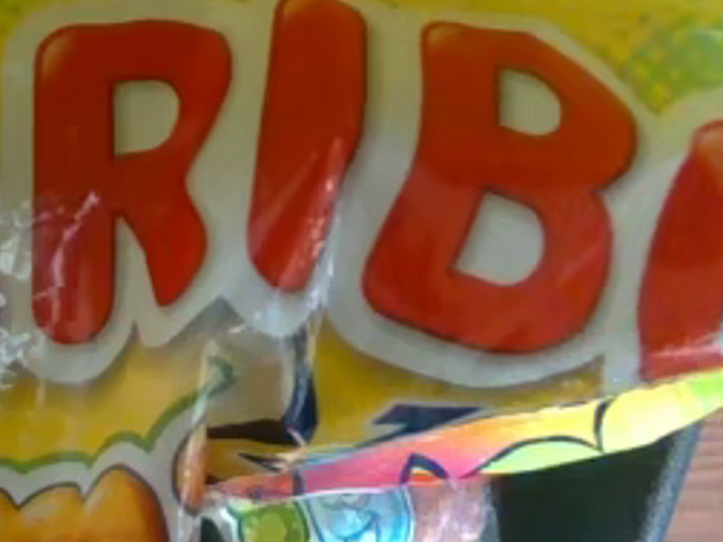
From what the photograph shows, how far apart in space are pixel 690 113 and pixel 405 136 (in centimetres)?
2.3

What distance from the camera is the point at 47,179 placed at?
0.07 m

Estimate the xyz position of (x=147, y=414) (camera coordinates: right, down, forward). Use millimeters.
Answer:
(-16, 11, 68)

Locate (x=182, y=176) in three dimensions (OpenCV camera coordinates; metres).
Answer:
(-0.014, -0.007, 0.069)

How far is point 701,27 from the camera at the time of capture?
0.263ft

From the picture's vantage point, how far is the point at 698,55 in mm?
80

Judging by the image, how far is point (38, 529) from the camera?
0.216 ft

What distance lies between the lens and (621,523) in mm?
134

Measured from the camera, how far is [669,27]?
8.0cm

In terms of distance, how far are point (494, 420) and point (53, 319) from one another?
4.0 cm

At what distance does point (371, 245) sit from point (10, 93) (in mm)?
30

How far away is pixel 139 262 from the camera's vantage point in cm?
6.8

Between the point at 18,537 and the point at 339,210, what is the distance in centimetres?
3.4

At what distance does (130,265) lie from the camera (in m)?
0.07

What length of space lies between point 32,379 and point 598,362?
4.4 cm

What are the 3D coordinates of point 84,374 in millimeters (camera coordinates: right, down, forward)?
(-21, 8, 68)

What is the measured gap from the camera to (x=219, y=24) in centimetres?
7.0
